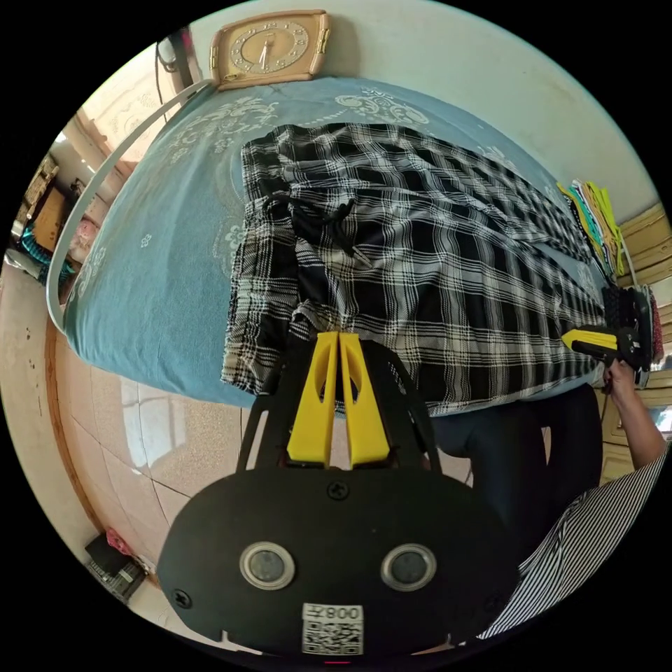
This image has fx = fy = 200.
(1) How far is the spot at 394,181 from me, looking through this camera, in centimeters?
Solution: 23 centimeters
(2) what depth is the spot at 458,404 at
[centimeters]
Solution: 20 centimeters
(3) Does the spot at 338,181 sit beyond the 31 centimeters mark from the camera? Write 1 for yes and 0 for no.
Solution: 0
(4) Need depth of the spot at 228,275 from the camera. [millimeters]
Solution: 197 millimeters
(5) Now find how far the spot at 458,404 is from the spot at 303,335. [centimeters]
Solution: 19 centimeters
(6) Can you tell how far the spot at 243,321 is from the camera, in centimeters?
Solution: 17 centimeters
